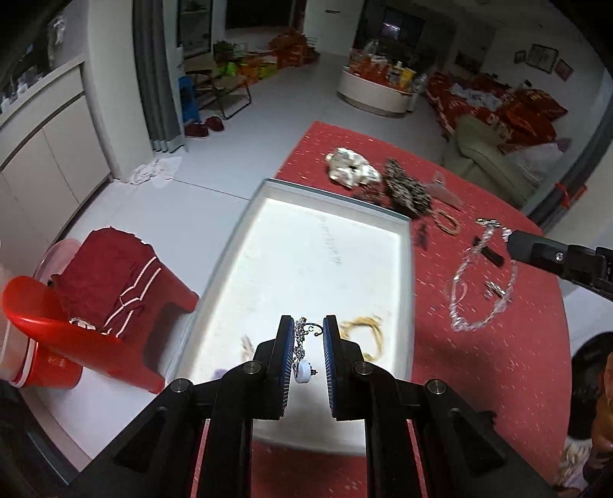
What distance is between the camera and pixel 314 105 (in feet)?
6.097

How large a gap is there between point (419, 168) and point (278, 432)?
541 millimetres

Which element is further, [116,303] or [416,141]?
[416,141]

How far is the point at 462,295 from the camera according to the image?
0.294m

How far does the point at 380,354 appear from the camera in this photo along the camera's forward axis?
232mm

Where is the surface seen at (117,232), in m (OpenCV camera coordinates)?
(-0.574, -0.087, 0.532)

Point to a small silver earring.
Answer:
[302, 356]

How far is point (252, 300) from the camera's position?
0.247m

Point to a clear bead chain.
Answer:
(466, 291)

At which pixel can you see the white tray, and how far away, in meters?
(407,245), 0.291 meters

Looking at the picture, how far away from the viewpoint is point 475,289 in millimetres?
304

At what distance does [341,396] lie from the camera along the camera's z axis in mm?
71

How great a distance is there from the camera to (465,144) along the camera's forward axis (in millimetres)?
947

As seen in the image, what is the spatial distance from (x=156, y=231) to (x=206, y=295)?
0.953 m

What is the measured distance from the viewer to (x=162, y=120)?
1.016m

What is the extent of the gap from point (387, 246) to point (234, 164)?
3.891 ft

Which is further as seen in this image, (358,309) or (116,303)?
(116,303)

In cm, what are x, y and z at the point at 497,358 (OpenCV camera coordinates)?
(28.0, 14.4, 24.5)

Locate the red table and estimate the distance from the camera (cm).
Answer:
[479, 383], 22.4 cm

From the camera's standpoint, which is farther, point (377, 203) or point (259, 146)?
point (259, 146)

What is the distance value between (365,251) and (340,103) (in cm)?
234.0
